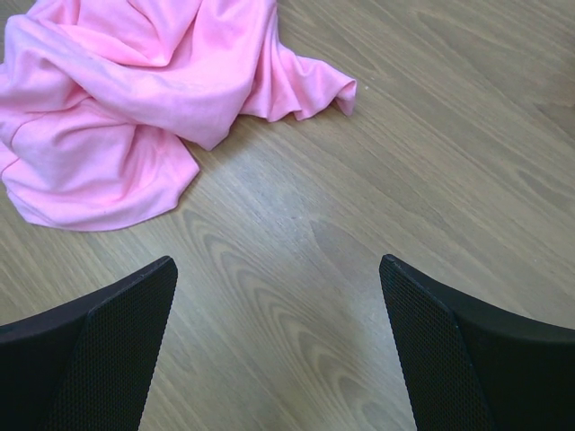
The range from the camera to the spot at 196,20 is 31.4 centimetres.
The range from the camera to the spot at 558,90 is 29.0 centimetres.
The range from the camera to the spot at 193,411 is 25.3 centimetres.
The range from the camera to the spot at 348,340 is 25.5 centimetres.
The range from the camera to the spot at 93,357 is 8.9 centimetres.
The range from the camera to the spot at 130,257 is 29.0 centimetres.
